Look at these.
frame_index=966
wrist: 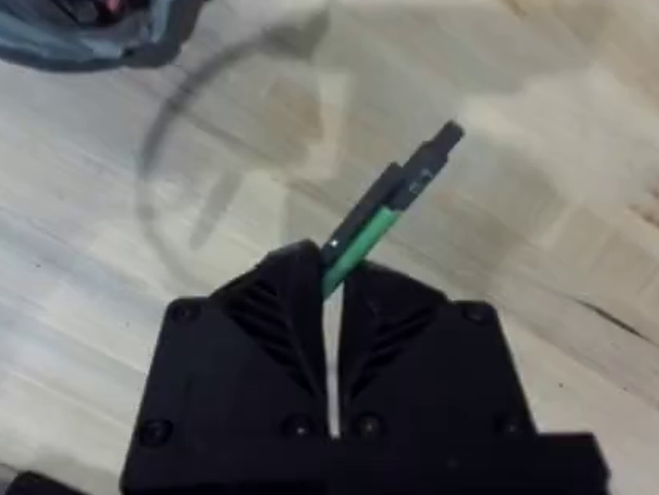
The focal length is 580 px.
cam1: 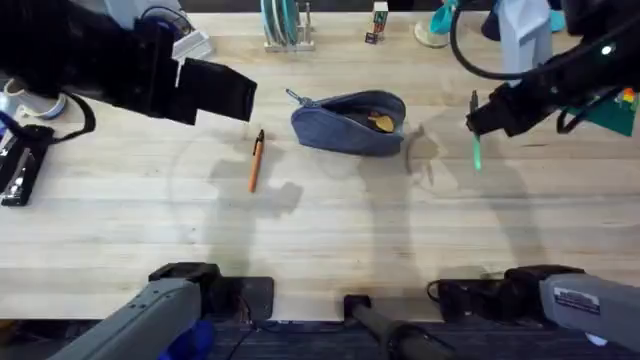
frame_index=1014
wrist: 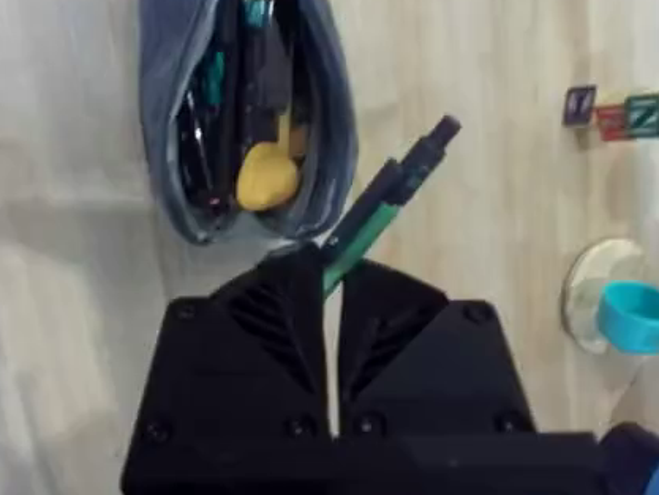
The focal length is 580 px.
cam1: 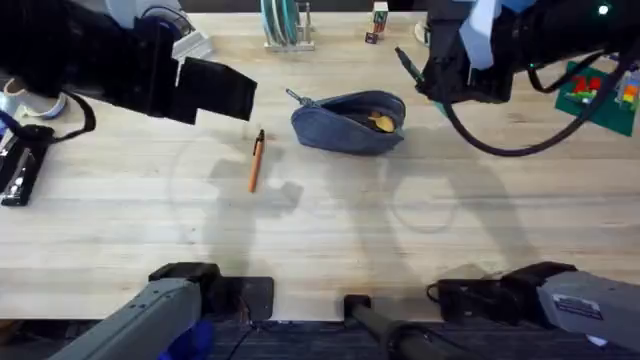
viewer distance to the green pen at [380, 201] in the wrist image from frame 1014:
185 mm
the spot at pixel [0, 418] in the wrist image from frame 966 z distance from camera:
353 mm
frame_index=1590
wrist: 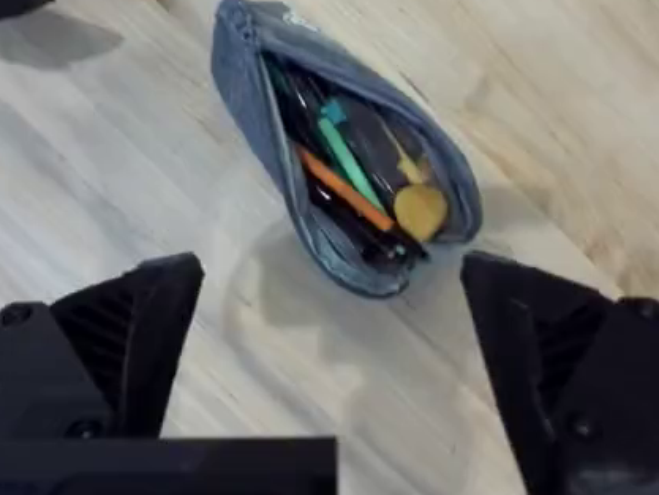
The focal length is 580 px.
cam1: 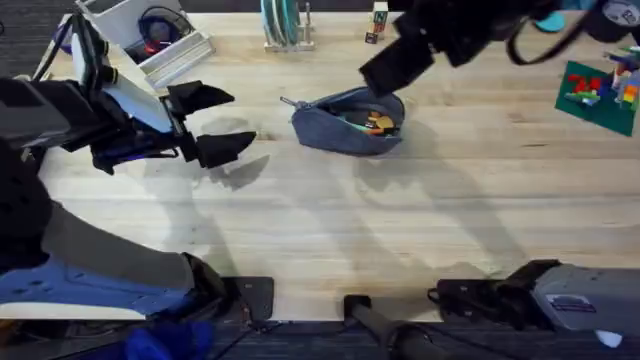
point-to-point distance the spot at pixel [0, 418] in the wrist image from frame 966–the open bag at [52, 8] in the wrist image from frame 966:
247 mm
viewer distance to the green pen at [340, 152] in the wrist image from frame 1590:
407 mm
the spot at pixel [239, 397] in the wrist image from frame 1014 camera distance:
131 mm
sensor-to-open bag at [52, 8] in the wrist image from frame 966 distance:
243 mm
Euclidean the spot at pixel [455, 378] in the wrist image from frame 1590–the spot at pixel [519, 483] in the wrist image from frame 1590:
100 mm
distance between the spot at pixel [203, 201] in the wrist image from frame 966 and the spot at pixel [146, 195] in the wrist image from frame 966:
30 mm
